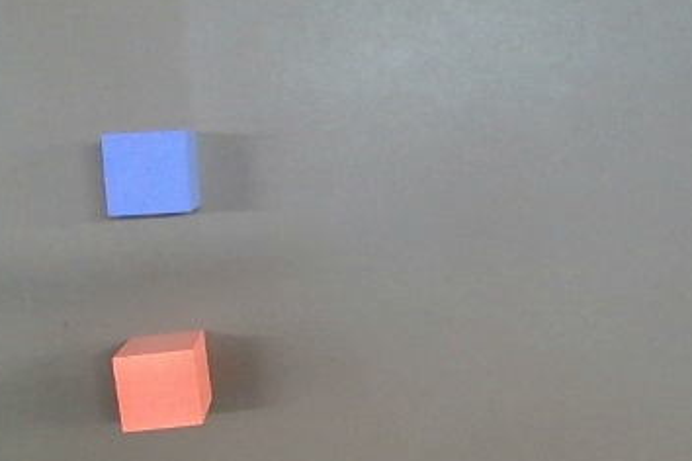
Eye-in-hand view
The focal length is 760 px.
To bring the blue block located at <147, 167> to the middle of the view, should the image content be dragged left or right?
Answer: right
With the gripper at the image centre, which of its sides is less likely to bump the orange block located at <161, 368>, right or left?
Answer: right
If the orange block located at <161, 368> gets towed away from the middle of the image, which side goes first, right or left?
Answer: left
